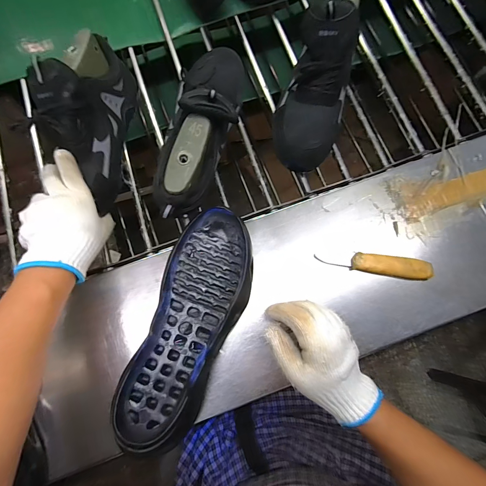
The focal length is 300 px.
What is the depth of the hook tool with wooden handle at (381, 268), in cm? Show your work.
Edges: (314, 255), (433, 272)
Physical size ~ 17.5 cm
Size in the image = sqrt((433 - 314)**2 + (272 - 255)**2) = 120 px
Depth = focal length * physical size / size in the image = 300 * 17.5 / 120 = 43.8 cm
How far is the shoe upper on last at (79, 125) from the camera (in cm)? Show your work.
Edges: (100, 35), (101, 216)
Physical size ~ 26.8 cm
Size in the image = sqrt((101 - 100)**2 + (216 - 35)**2) = 181 px
Depth = focal length * physical size / size in the image = 300 * 26.8 / 181 = 44.4 cm
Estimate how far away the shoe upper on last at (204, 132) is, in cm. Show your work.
Edges: (226, 47), (174, 216)
Physical size ~ 25.7 cm
Size in the image = sqrt((226 - 174)**2 + (216 - 47)**2) = 177 px
Depth = focal length * physical size / size in the image = 300 * 25.7 / 177 = 43.6 cm
